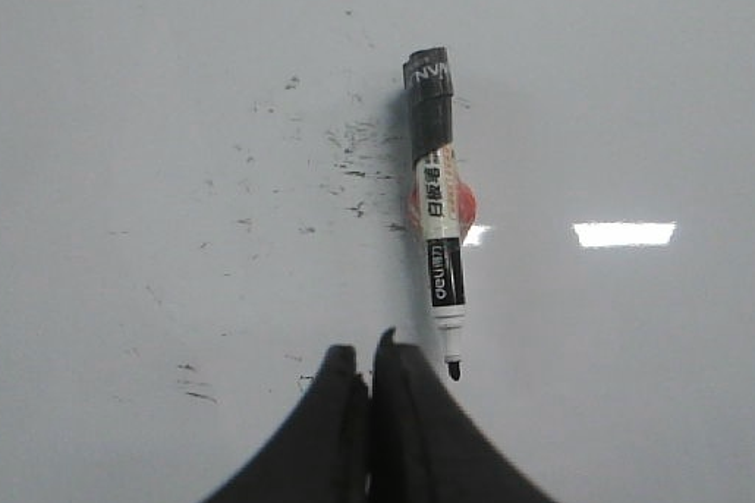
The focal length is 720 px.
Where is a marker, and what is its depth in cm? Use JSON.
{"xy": [427, 78], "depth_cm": 29.6}
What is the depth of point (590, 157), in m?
0.322
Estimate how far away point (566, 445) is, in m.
0.315
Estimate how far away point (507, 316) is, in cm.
31.8
